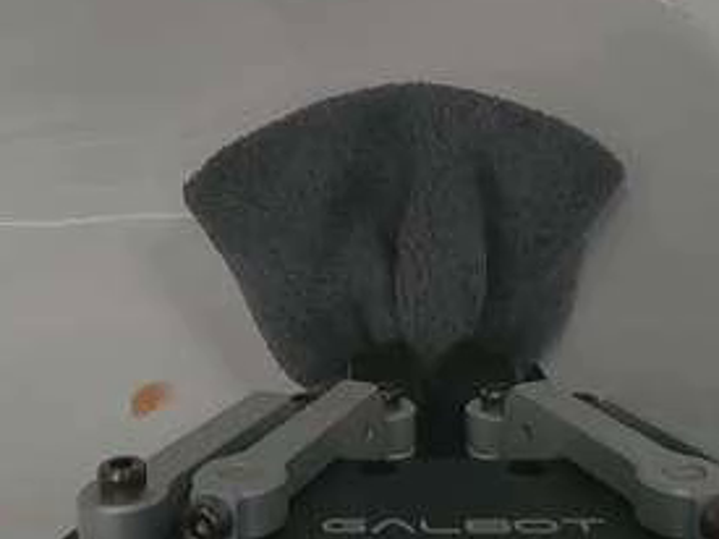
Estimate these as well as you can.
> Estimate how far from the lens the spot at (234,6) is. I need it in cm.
24.9cm
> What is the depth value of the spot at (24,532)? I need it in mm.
279mm
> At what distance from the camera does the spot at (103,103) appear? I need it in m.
0.276m
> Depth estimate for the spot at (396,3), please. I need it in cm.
24.1cm
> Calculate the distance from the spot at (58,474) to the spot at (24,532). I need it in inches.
0.6in
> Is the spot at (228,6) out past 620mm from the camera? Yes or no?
no
